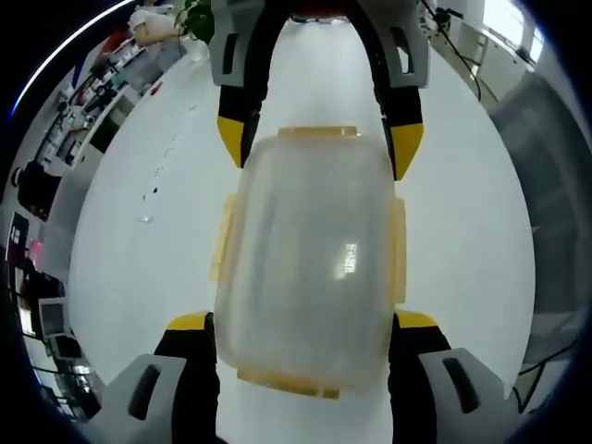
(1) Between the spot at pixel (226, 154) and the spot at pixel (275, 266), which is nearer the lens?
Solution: spot at pixel (275, 266)
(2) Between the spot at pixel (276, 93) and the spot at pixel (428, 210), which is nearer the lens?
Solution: spot at pixel (428, 210)
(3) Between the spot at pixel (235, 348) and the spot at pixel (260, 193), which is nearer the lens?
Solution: spot at pixel (235, 348)
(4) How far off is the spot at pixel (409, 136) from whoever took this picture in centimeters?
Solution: 9.5
